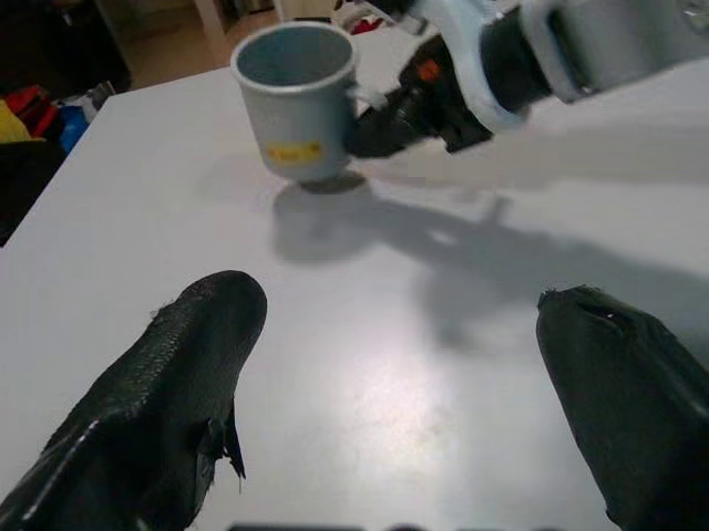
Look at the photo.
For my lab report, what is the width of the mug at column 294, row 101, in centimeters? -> approx. 7.6 cm
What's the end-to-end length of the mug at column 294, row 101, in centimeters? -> approx. 10.8 cm
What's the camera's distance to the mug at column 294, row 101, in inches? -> approx. 10.9 in
